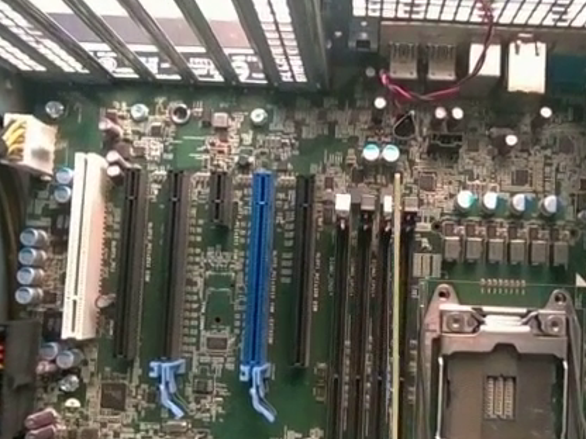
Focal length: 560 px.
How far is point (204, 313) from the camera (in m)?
0.265
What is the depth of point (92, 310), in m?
0.258
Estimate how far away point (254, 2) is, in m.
0.188
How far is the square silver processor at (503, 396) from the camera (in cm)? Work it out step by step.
True span ≈ 7.8 cm
Opposite edges: (416, 392), (580, 400)
Apparent span = √((580 - 416)² + (400 - 392)²) = 164 px
Distance from the camera = focal length × true span / apparent span = 560 × 7.8 / 164 = 26.6 cm
